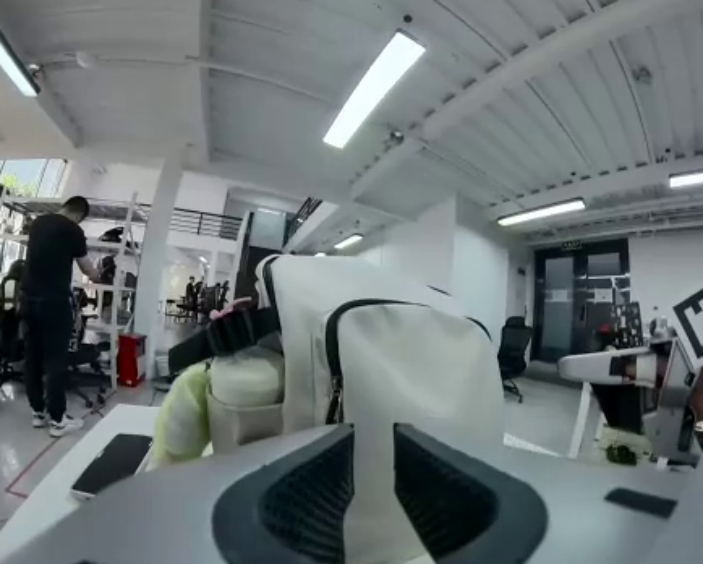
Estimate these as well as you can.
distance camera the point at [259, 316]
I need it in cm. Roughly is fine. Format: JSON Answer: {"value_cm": 19}
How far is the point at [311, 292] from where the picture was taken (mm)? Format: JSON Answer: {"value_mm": 234}
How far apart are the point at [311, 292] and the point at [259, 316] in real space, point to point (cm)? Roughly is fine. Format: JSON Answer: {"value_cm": 6}
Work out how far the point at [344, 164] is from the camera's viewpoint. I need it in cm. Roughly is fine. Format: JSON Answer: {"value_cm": 307}
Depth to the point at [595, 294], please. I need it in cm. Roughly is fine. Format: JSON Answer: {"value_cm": 323}
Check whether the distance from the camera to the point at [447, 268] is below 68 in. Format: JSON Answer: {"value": false}
